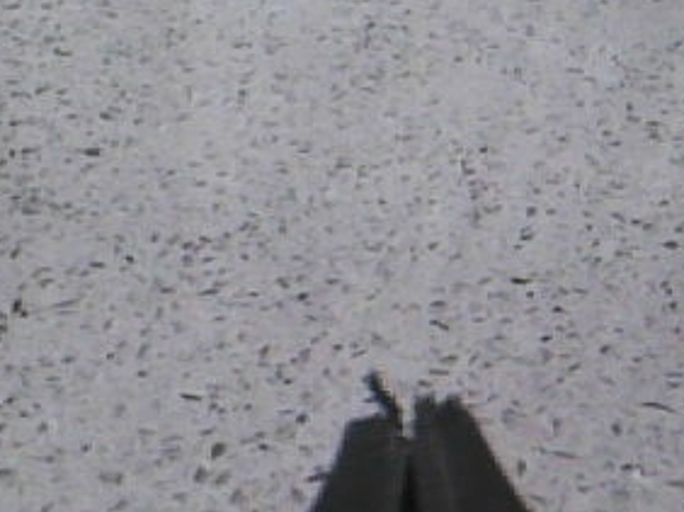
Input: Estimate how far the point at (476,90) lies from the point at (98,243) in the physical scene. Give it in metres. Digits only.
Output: 0.092
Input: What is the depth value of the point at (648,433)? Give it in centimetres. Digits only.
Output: 19.0
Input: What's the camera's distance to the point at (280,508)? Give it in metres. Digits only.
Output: 0.177
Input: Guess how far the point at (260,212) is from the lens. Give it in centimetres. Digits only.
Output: 22.5
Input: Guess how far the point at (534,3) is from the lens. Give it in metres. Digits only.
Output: 0.292
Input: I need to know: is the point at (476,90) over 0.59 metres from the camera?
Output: No
